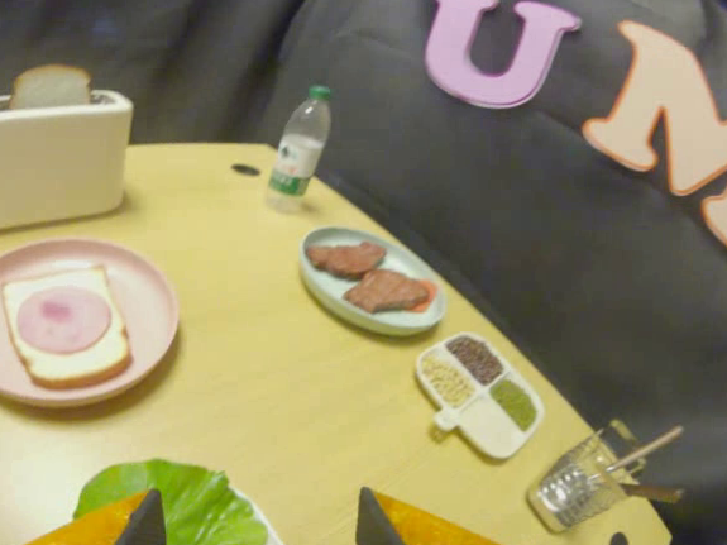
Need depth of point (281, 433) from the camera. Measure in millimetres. I'd estimate 308 millimetres.
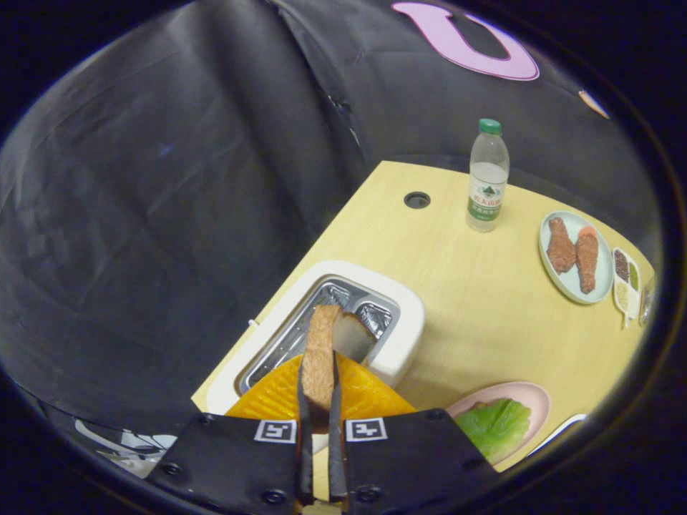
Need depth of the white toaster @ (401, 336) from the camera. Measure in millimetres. I'd estimate 145 millimetres.
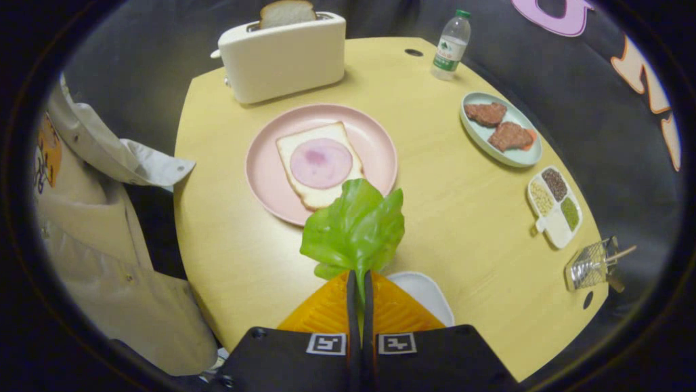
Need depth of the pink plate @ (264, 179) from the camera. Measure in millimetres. I'd estimate 280 millimetres.
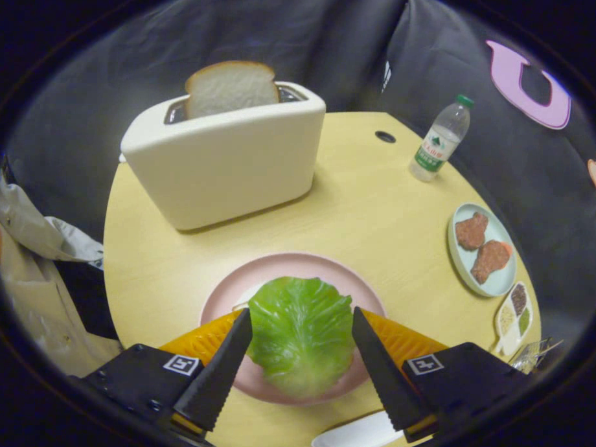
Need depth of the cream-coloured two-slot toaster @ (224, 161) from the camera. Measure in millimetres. I'd estimate 190 millimetres.
